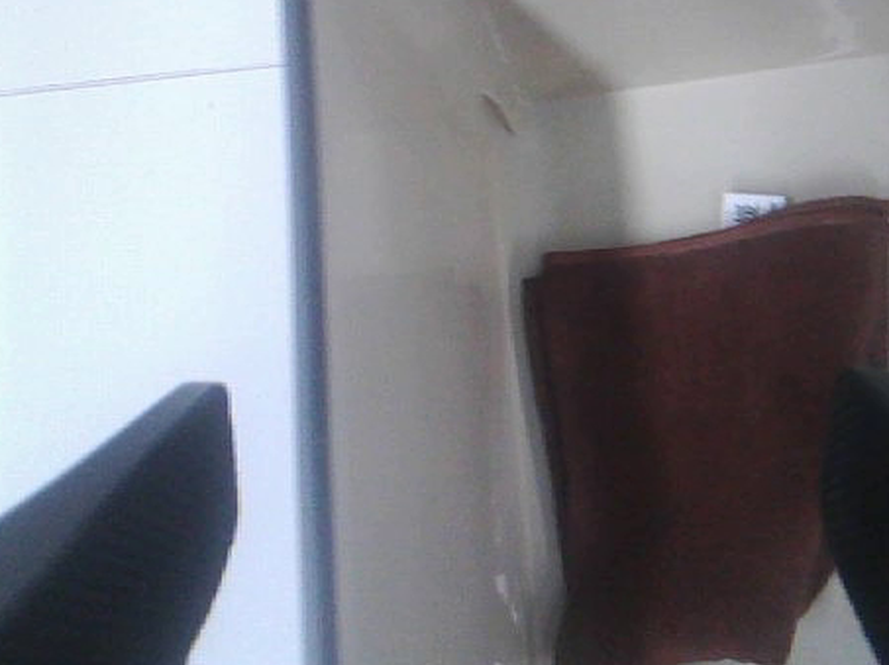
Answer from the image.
TCP lateral offset to the dark brown towel at (691, 358) (cm) = right by 7.6
camera depth of the dark brown towel at (691, 358) (cm) = 40.5
